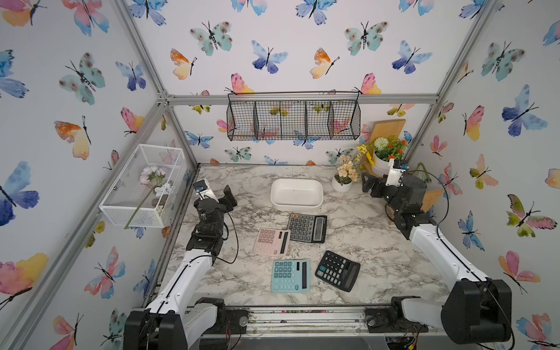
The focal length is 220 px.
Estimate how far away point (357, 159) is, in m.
0.996
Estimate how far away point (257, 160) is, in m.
1.247
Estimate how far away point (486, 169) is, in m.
0.742
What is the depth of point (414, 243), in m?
0.580
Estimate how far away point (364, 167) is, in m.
1.121
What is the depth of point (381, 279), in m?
0.849
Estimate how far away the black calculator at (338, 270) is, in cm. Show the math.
Edges: (320, 261), (355, 278)
Real size ≈ 14.2 cm
Size in the image = sqrt((355 - 320)^2 + (278 - 261)^2) = 39 px
Depth = focal length * real size / size in the image = 220 * 14.2 / 39 = 80.1 cm
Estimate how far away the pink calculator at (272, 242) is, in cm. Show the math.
Edges: (270, 255), (274, 228)
Real size ≈ 11.7 cm
Size in the image = sqrt((274 - 270)^2 + (255 - 228)^2) = 27 px
Depth = focal length * real size / size in the image = 220 * 11.7 / 27 = 95.3 cm
